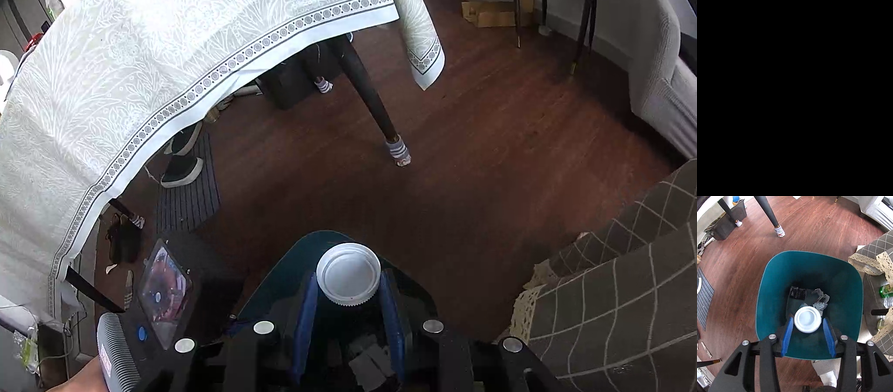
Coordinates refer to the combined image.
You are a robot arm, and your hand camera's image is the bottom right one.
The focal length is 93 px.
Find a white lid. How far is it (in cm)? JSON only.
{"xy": [807, 319], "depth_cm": 12.8}
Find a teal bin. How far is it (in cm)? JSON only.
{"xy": [771, 280], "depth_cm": 21.3}
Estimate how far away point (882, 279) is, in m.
0.367
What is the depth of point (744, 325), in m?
0.412
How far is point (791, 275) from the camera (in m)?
0.302
